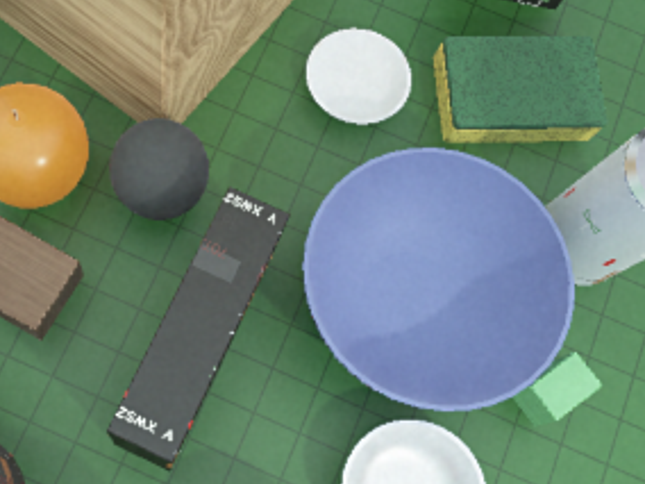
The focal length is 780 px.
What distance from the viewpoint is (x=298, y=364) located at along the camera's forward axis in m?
0.53

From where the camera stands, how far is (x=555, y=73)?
0.61m

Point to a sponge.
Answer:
(518, 89)

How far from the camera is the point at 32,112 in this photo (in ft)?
1.54

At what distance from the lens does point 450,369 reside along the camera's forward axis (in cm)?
53.2

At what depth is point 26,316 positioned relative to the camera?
46.8 cm

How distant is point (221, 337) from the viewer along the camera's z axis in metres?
0.43

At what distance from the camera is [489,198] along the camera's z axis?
0.55 metres

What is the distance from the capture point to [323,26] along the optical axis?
61.9cm
